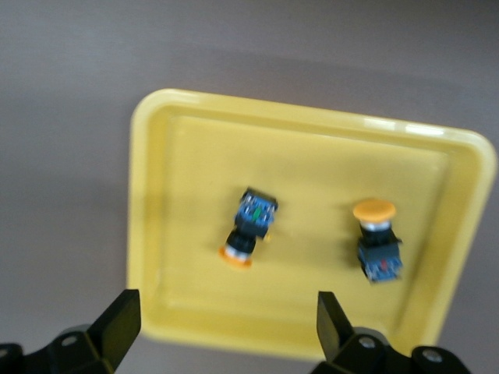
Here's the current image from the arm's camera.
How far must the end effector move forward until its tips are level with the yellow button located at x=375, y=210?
about 13.0 cm
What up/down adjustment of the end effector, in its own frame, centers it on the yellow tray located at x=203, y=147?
up 8.4 cm
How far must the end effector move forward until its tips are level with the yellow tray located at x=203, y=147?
about 14.9 cm
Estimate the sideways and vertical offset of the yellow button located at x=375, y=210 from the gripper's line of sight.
right 13.2 cm; up 2.3 cm
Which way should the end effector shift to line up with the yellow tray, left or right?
left
